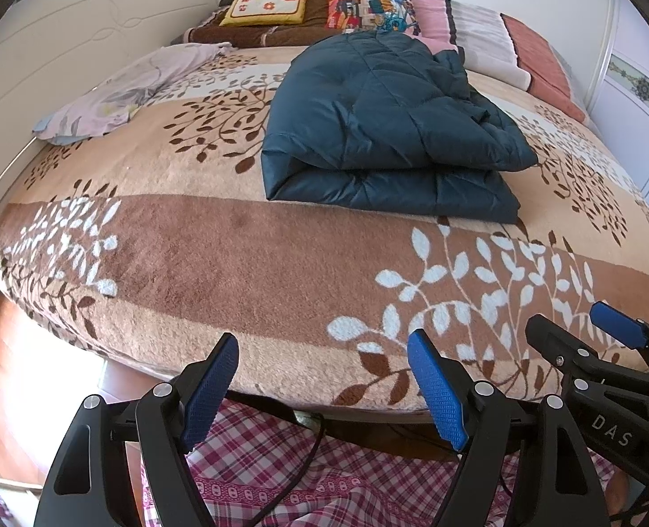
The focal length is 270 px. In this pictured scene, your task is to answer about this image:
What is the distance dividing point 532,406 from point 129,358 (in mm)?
297

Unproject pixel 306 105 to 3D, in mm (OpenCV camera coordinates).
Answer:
(-15, -133, 201)

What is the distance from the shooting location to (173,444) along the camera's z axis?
0.049 m

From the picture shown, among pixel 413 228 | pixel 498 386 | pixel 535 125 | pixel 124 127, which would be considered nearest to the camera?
pixel 498 386

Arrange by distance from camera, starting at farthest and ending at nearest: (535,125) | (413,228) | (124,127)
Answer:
(535,125) → (124,127) → (413,228)

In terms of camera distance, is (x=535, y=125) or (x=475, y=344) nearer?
(x=475, y=344)

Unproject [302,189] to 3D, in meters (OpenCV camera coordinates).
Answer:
(-0.019, -0.064, 0.229)

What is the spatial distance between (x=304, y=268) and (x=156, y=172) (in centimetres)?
25.4

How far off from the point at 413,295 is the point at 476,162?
0.423 ft

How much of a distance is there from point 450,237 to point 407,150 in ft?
0.328

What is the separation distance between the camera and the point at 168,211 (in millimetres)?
259

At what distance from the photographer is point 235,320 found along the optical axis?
205mm

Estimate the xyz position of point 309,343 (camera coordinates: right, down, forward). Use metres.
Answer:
(-0.011, 0.060, 0.198)

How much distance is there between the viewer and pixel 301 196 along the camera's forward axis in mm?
235

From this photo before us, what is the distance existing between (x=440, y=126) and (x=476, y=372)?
20.0 centimetres

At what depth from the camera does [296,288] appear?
8.65 inches

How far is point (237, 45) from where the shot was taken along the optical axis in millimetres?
762

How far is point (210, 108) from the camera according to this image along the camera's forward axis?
40.6cm

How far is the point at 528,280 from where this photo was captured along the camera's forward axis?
223 mm

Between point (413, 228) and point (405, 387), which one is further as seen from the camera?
point (413, 228)

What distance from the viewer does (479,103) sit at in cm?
25.7

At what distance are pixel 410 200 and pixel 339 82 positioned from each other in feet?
0.438

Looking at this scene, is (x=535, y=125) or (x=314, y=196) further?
(x=535, y=125)
